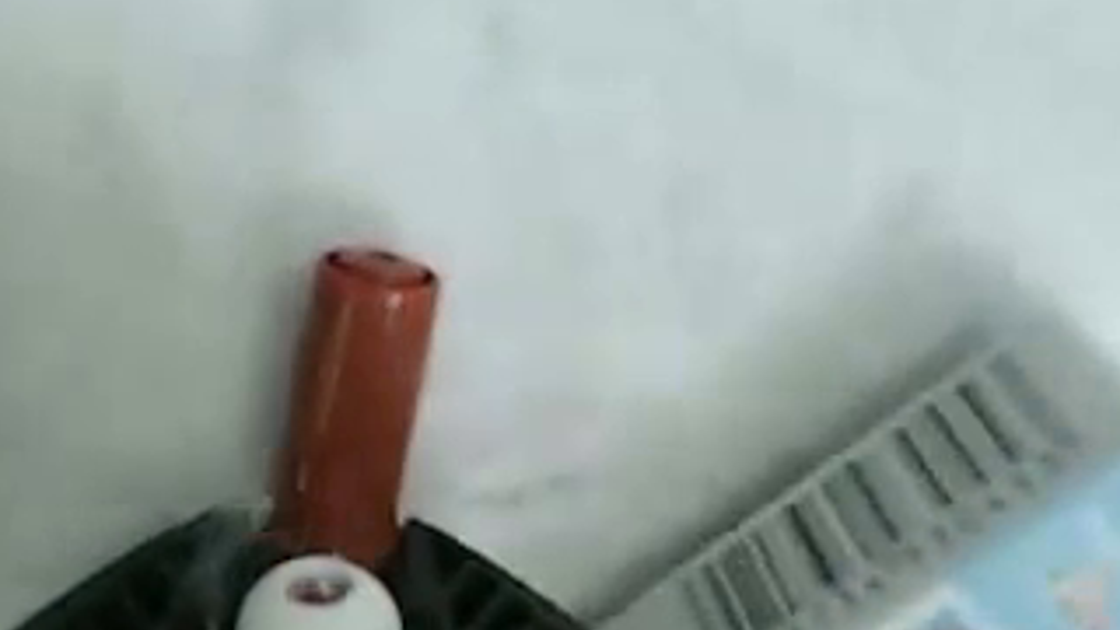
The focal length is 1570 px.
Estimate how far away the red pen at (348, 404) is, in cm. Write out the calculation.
Physical span ≈ 1.0 cm
Edges: (291, 394), (415, 416)
Span in pixels = √((415 - 291)² + (416 - 394)²) = 126 px
Distance = focal length × physical span / span in pixels = 1570 × 1.0 / 126 = 12.5 cm
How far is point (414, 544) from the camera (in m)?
0.13
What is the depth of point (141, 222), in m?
0.13
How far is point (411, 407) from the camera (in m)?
0.13
